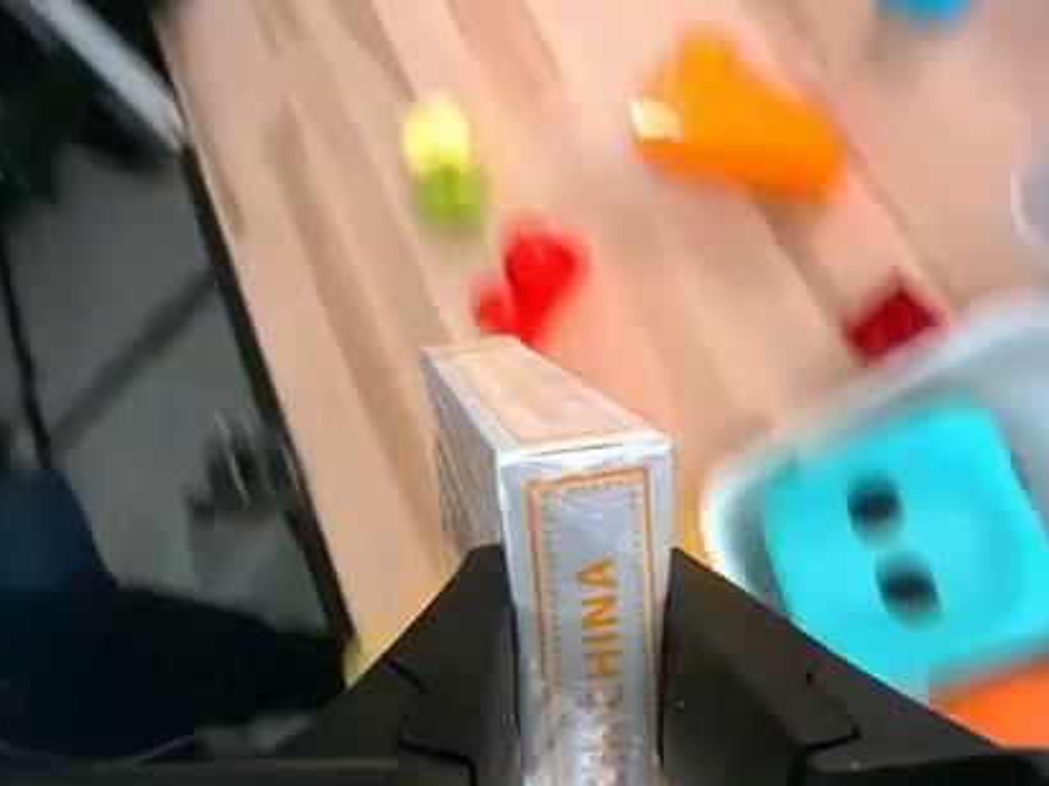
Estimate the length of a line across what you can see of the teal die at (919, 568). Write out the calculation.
Real span: about 7.9 cm
Edges: (863, 435), (964, 675)
Span in pixels = sqrt((964 - 863)^2 + (675 - 435)^2) = 260 px
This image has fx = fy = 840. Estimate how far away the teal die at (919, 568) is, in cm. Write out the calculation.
Distance from the camera = focal length * real span / span in pixels = 840 * 7.9 / 260 = 25.5 cm
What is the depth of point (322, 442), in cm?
53.6
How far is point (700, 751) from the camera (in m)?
0.080
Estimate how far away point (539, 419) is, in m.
0.101
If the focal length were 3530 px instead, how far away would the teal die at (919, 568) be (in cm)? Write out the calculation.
Distance from the camera = focal length * real span / span in pixels = 3530 * 7.9 / 260 = 107.3 cm
